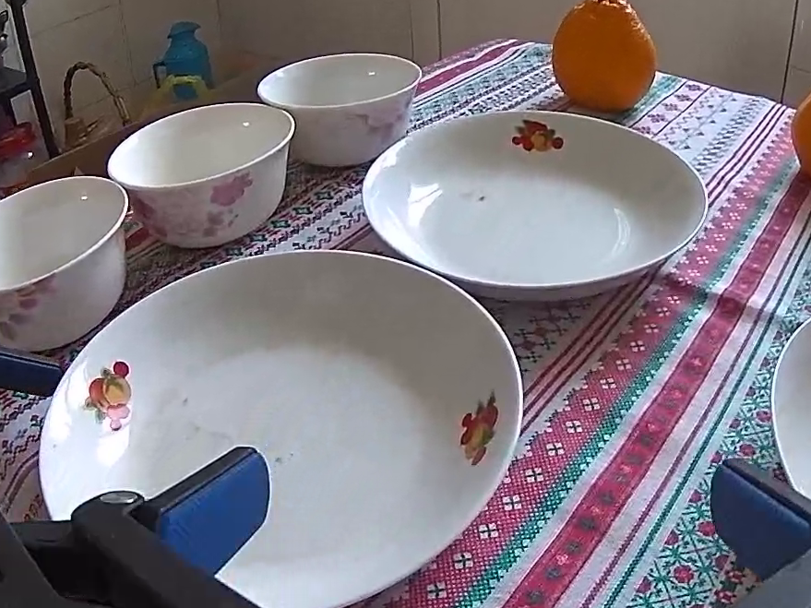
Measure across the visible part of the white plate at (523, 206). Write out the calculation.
Actual size ~ 17.7 cm
Edge pixels: (364, 205), (706, 205)
Size in the image = 706 - 364 = 342 px
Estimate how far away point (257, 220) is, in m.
0.368
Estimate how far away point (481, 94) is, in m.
0.546
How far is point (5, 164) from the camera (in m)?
1.221
